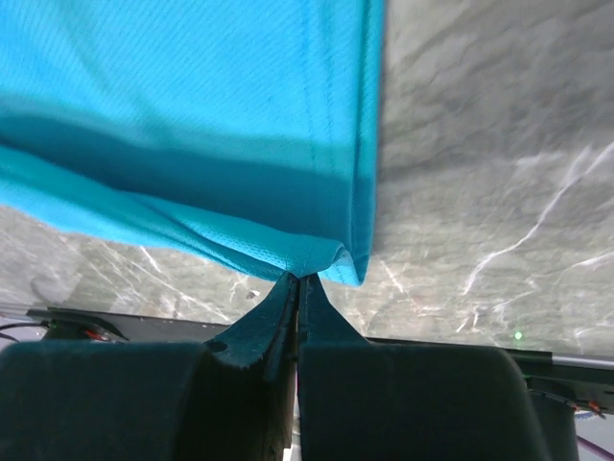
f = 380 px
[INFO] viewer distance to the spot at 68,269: 36.5 centimetres
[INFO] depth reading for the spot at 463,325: 24.1 centimetres
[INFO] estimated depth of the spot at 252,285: 27.6 centimetres
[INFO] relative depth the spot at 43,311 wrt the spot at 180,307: 20.9 centimetres
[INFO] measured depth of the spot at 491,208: 14.7 centimetres
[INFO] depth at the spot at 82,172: 19.1 centimetres
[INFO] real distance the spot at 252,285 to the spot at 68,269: 21.5 centimetres
